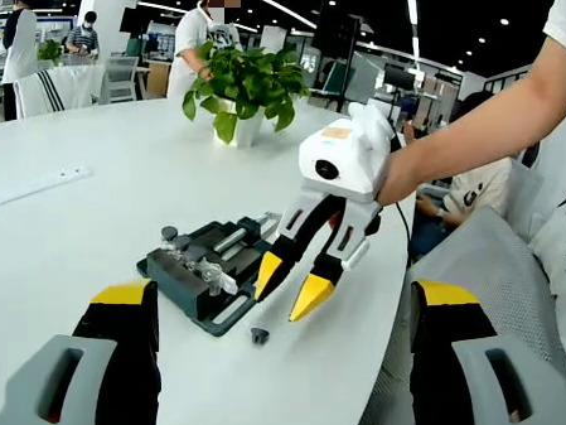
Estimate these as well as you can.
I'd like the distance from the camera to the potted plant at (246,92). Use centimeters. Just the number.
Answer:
63.0
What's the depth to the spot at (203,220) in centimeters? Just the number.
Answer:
40.6
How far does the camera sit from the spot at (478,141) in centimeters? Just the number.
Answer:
23.3
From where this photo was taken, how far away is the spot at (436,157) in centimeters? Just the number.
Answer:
26.1
